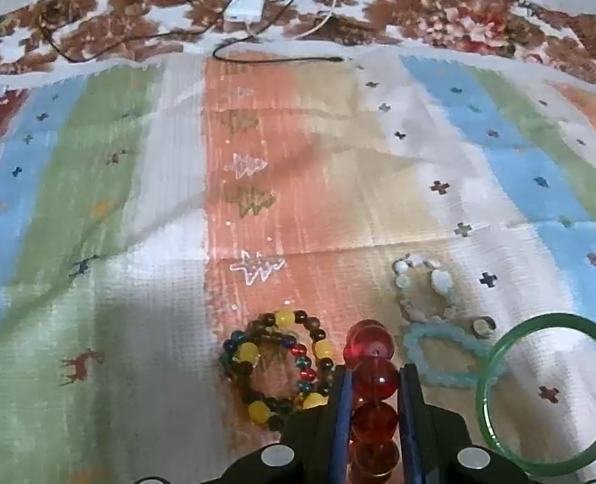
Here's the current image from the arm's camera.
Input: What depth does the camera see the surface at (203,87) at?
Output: about 508 mm
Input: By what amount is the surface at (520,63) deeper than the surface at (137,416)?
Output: about 481 mm
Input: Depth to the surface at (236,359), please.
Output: about 269 mm
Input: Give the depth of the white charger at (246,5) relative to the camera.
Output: about 711 mm
